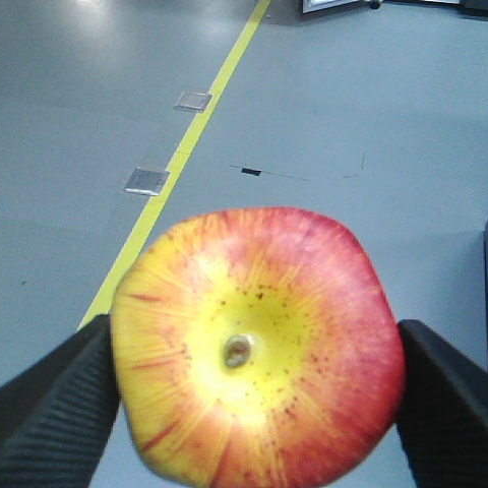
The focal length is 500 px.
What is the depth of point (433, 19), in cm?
225.7
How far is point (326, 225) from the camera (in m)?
0.12
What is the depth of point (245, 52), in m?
2.13
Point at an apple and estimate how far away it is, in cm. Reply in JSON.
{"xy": [258, 356], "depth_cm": 10.4}
